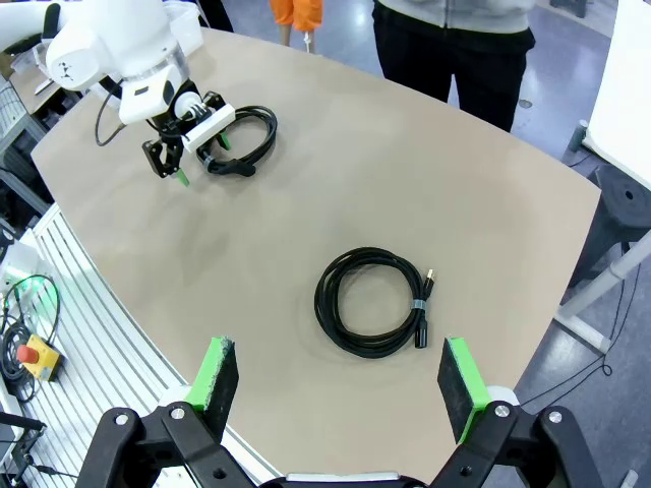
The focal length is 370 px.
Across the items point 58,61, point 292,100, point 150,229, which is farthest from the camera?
point 292,100

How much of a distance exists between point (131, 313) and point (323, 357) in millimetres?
299

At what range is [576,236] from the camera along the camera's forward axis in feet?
1.460

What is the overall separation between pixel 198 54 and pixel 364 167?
0.588 m

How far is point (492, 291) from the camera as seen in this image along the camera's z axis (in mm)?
434

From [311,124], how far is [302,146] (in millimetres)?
54

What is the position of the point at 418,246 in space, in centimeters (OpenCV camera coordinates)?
(12.1, -1.0, 47.6)

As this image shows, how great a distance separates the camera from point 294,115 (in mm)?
624

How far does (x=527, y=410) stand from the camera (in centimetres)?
107.7

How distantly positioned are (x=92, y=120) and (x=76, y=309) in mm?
471

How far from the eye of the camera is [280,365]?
1.424 feet

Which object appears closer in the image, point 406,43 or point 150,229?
point 150,229

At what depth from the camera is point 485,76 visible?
2.273 feet

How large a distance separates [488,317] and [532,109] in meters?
1.811

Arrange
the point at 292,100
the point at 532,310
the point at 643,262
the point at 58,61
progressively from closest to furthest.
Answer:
the point at 58,61
the point at 532,310
the point at 292,100
the point at 643,262

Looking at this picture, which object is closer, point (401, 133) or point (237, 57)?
point (401, 133)

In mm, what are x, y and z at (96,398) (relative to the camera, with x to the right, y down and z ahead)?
(-462, 288, 594)

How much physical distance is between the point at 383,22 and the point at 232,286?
66.3 centimetres

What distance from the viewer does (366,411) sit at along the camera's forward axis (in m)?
0.395

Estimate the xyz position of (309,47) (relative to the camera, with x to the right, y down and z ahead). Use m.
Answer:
(-0.102, -1.202, 1.905)

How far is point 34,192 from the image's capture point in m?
1.603

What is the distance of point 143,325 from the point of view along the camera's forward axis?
1.587 ft

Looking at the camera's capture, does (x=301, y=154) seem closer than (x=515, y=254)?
No
